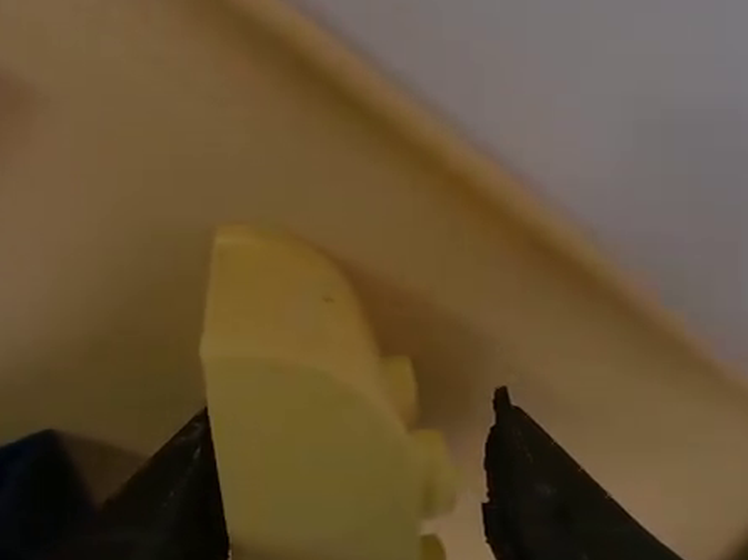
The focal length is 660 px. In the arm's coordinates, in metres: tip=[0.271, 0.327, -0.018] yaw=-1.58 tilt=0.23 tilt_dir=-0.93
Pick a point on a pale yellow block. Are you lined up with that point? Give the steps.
Pale yellow block: pixel (307, 443)
Spot straight below the gripper: (356, 445)
Offset right in the picture ≈ -0.008 m
Offset up in the picture ≈ 0.017 m
Picture right, in the arm's axes = (cos(yaw), sin(yaw)) = (cos(-1.58), sin(-1.58)) = (-0.009, -1.000)
Picture up, in the arm's axes = (-sin(yaw), cos(yaw)) = (1.000, -0.009)
Move = offset right * picture right + offset up * picture up = -0.008 * (-0.009, -1.000) + 0.017 * (1.000, -0.009) = (0.017, 0.008) m
Goal = tip + move = (0.271, 0.327) + (0.017, 0.008) = (0.288, 0.335) m
Distance to move = sqrt(0.017^2 + 0.008^2) = 0.019 m
Lined up (within 0.02 m)? 0.019 < 0.02, so yes
